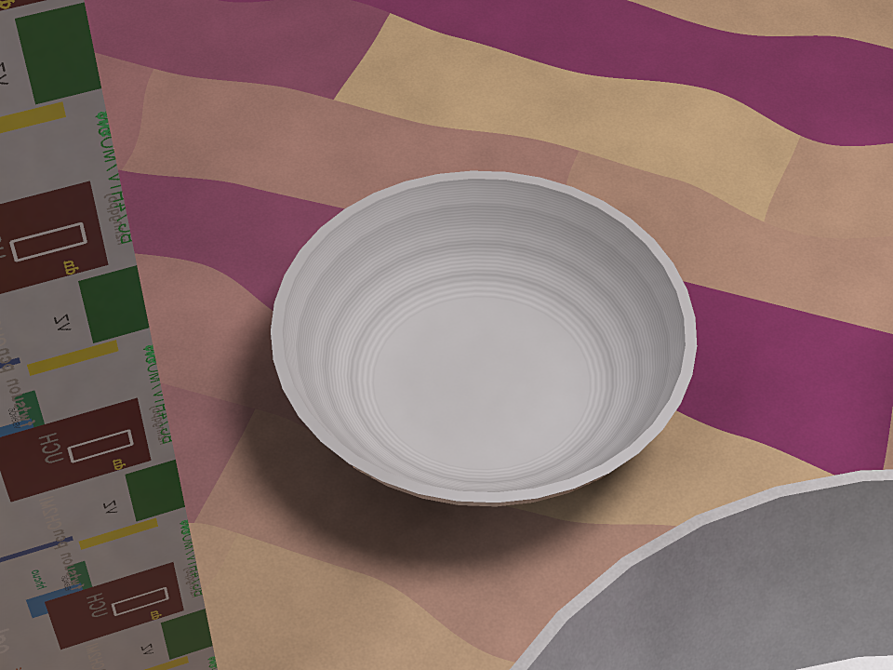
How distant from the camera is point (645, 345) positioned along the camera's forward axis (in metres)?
0.476

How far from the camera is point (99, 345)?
29.6 centimetres

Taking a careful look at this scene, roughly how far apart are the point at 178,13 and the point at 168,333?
0.136 metres

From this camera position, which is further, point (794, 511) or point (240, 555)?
point (240, 555)

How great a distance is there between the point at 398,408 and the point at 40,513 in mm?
163

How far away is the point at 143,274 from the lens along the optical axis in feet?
1.672

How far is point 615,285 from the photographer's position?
1.602ft

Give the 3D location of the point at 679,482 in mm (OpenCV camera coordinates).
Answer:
(62, 39, 465)

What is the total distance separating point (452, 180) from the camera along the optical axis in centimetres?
49.5

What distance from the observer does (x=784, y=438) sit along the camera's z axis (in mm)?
474

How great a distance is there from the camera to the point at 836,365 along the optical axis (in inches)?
19.30

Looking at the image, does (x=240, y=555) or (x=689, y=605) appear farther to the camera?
(x=240, y=555)

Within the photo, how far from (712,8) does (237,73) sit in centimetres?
15.8

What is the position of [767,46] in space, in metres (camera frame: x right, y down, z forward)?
(0.104, -0.094, 0.572)

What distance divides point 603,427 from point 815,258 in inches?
3.73

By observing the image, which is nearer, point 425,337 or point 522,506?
point 522,506

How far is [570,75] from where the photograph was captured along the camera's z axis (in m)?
0.563
